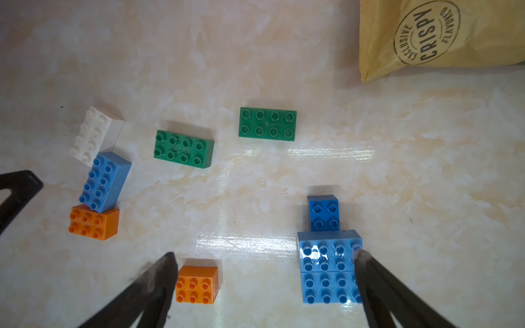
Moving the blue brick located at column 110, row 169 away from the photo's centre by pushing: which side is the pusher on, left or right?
right

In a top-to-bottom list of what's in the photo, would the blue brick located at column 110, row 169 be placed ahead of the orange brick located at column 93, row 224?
yes

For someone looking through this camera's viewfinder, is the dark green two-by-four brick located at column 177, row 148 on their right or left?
left

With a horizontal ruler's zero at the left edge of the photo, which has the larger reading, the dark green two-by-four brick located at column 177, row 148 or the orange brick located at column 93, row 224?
the dark green two-by-four brick

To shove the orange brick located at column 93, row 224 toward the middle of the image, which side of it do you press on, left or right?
left

